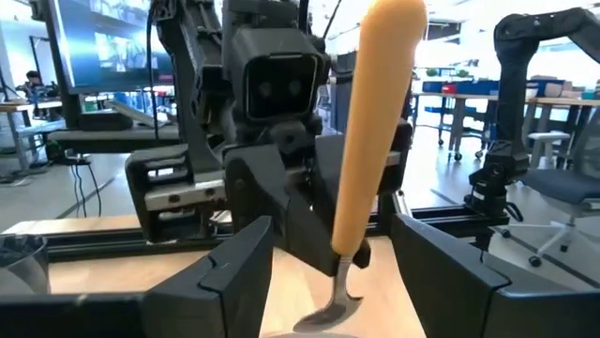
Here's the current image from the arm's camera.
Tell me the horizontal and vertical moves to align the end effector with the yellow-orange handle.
The move is 1.1 cm to the right and 6.4 cm up.

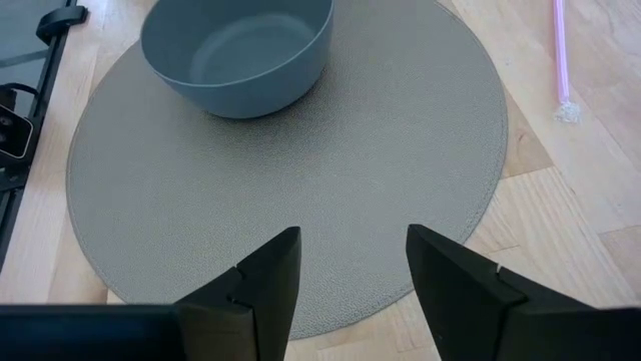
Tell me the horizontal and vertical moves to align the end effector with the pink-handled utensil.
The move is 17.9 cm to the right and 1.9 cm up.

